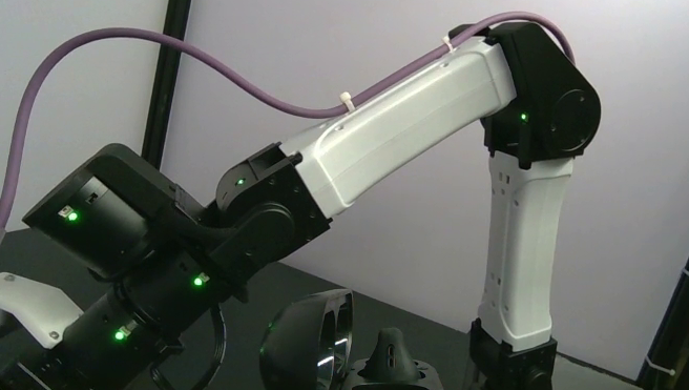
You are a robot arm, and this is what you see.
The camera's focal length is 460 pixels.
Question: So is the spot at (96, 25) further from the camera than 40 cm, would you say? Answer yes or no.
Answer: Yes.

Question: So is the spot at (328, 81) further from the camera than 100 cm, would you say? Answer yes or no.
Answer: No.

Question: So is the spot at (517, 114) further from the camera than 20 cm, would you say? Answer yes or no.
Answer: Yes.

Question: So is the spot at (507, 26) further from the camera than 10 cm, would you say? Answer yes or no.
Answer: Yes.

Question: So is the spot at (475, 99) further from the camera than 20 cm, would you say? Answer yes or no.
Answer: Yes.

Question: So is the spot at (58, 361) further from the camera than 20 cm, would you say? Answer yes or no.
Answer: Yes.

